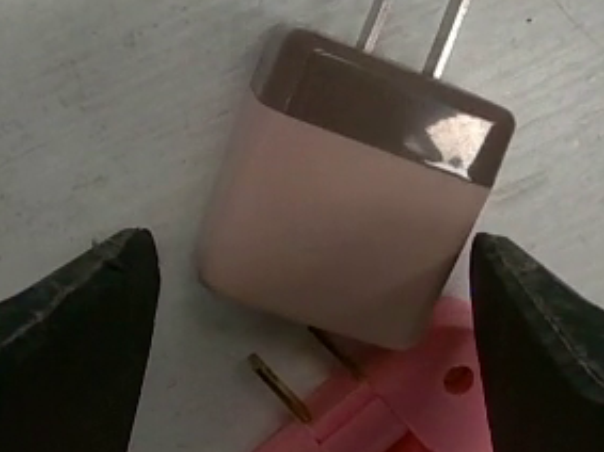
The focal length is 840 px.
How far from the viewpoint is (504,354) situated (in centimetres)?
11.4

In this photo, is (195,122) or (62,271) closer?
(62,271)

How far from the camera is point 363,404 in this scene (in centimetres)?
15.6

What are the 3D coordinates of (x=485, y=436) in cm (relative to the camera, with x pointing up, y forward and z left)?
(-3.9, 15.9, -3.5)

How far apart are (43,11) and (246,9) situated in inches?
1.35

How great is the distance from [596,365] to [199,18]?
0.303 ft

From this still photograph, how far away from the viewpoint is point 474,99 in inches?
5.16

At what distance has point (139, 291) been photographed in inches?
5.47

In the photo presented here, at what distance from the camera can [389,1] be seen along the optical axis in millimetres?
150

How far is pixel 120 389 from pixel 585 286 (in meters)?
0.097

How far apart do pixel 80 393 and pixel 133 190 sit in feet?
0.164

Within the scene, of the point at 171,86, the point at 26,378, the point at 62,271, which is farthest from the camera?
the point at 171,86

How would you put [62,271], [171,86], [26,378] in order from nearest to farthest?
[26,378]
[62,271]
[171,86]

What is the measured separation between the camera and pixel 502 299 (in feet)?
0.380

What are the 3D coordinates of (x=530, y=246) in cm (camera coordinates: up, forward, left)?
(-0.4, 16.8, -4.6)

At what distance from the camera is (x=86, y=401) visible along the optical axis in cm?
11.4

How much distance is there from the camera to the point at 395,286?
0.451 ft

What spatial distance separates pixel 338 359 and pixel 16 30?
8.2cm

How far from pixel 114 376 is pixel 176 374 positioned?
3.8cm

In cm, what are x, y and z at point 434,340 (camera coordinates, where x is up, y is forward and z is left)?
(-2.1, 15.4, -2.4)

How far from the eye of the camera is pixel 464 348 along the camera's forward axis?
0.154 m

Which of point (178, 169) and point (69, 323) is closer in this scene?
point (69, 323)

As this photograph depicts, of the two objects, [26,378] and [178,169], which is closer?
[26,378]
